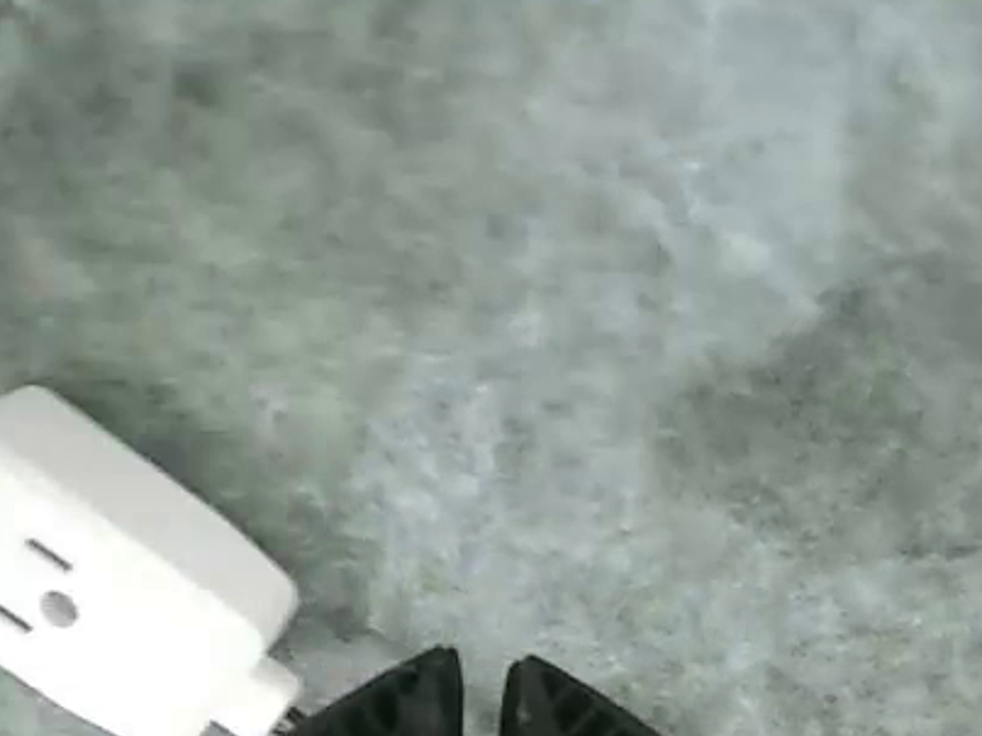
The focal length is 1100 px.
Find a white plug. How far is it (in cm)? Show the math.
Pixel: (37, 537)
Edges: (35, 687), (173, 480)
Size in the image = √((173 - 35)² + (687 - 480)²) = 249 px
Actual size ≈ 3.3 cm
Depth = focal length · actual size / size in the image = 1100 · 3.3 / 249 = 14.6 cm
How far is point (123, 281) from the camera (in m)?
0.149
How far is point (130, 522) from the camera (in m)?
0.143
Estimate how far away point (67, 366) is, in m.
0.154
